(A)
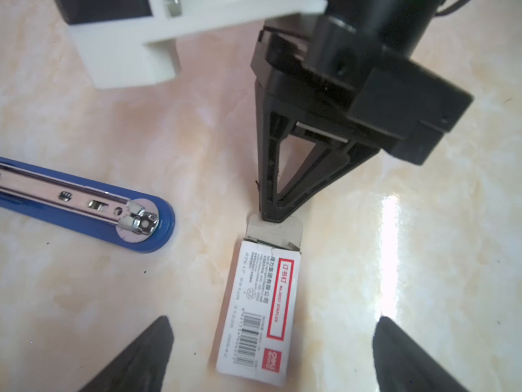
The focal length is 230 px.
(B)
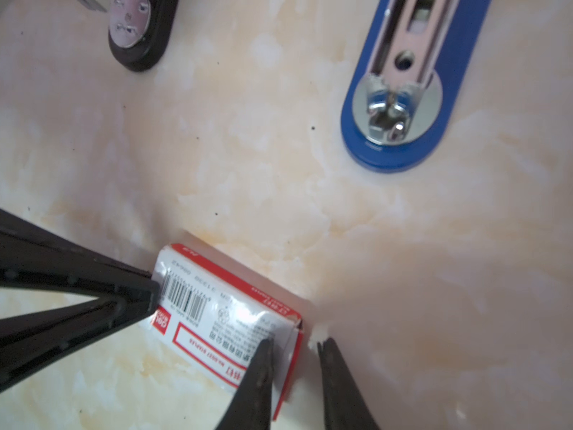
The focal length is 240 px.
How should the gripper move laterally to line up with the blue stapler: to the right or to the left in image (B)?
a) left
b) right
b
